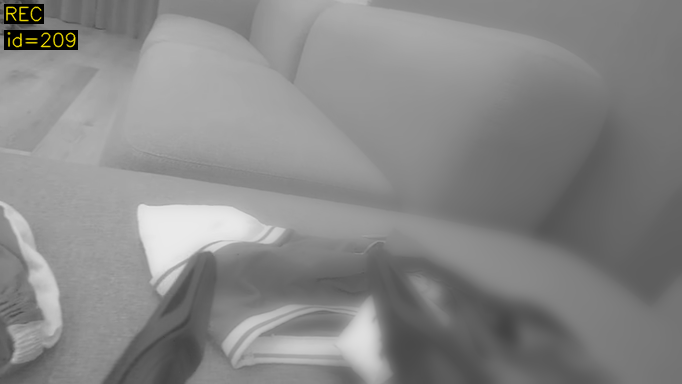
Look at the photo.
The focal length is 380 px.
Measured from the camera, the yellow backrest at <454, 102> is thirty-two inches away.
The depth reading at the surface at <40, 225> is eleven inches.
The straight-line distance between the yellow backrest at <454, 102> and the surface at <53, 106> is fifty-eight inches.
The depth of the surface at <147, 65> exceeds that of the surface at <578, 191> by seven inches.
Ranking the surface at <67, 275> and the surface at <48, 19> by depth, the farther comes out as the surface at <48, 19>.
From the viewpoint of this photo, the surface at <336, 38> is fifty-four inches away.
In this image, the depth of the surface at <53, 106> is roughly fifty-five inches.
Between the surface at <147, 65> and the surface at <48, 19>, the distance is one hundred two inches.
